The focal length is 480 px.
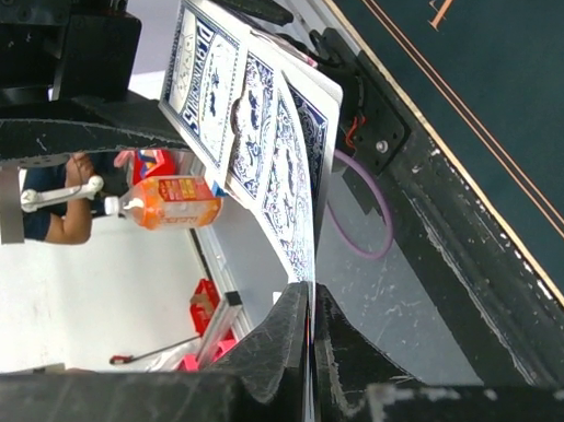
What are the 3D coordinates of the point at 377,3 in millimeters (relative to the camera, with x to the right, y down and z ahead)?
(107, -232, 534)

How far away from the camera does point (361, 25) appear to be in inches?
22.01

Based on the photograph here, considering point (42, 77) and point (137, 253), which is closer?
point (42, 77)

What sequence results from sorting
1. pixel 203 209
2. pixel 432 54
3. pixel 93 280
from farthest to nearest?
pixel 93 280 → pixel 203 209 → pixel 432 54

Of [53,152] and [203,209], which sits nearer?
[53,152]

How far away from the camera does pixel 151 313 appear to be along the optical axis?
2.769 metres

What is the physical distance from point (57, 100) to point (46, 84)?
1.3 centimetres

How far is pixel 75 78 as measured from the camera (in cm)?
23.9

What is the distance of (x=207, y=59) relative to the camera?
20.8 centimetres

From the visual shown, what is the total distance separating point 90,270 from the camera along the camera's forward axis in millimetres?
2826

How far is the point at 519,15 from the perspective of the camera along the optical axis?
0.386 metres

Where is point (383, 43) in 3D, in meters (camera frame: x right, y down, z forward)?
(0.114, -0.186, 0.528)

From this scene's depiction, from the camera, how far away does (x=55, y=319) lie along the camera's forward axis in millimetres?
2570

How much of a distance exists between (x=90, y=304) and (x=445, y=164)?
2.602 m

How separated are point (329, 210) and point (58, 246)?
8.660 feet

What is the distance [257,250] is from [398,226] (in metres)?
0.344

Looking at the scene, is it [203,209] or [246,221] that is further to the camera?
[203,209]

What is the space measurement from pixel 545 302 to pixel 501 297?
0.041m

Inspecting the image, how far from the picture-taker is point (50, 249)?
2838 millimetres

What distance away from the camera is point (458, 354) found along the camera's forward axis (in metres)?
0.452

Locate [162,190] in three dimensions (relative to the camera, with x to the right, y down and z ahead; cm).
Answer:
(-20.8, -3.5, 85.2)

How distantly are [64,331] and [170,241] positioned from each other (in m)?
0.857

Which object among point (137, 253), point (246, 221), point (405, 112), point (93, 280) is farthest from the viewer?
point (137, 253)
